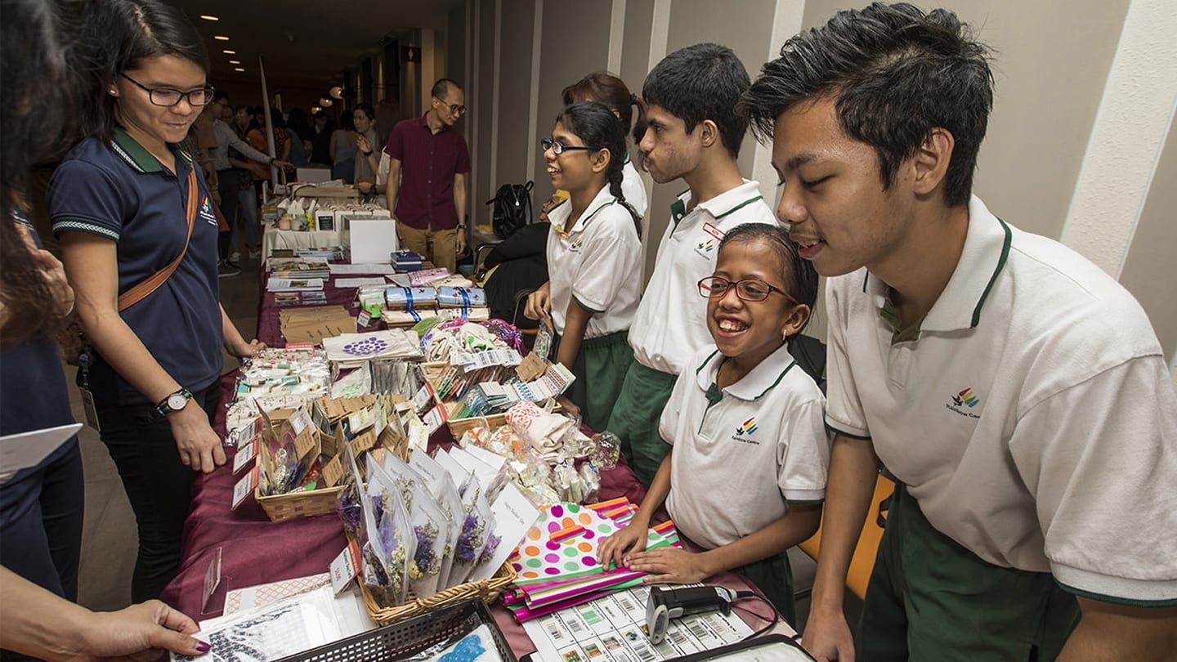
### How far is the black plastic tray from me, looking through this camera, in mm? Reply in plain English.
Its depth is about 824 mm.

### Before I go further, how long is the black eyeglasses at pixel x=740, y=288, in mm? Reply in plain English.
It's 147 mm long.

### Give me the range from the camera to the wicker basket at pixel x=441, y=597. Give it in mm. Reply in plain English.
I'd say 859 mm.

### What's the spatial distance between the black eyeglasses at pixel x=740, y=288 and the wicker basket at pixel x=441, y=597, in mm? Reply in plain English.
It comes to 600 mm.

